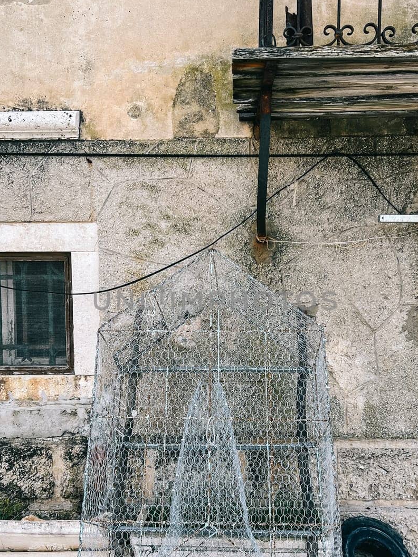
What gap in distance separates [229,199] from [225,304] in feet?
2.31

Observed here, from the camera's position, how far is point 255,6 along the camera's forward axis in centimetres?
401

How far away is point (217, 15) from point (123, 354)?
2.29 m

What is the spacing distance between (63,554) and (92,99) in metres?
2.86

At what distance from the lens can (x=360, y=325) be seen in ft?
13.3

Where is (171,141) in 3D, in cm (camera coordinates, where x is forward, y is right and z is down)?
(405, -25, -90)

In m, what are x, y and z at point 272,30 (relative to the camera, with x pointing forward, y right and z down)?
(3.63, 0.38, -1.46)

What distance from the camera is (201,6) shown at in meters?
4.02

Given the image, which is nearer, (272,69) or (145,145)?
(272,69)

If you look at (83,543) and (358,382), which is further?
(358,382)

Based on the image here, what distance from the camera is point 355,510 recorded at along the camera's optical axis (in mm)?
3973

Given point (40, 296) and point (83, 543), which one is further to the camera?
point (40, 296)

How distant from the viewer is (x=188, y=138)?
4.05 meters

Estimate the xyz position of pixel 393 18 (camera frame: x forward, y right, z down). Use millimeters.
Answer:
(4018, 1212, -1704)

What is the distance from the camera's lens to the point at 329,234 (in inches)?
160

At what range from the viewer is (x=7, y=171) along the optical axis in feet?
13.3

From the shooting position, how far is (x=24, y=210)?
4049 mm

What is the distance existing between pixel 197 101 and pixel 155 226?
2.86 ft

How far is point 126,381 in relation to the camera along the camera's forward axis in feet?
12.2

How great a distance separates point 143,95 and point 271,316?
169 centimetres

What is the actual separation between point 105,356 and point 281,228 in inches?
56.6
